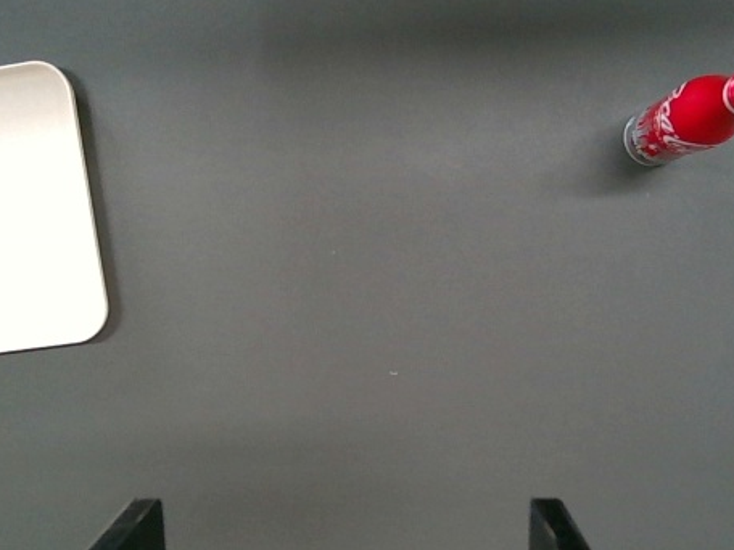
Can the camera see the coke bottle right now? yes
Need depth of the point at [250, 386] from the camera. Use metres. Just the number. 0.592
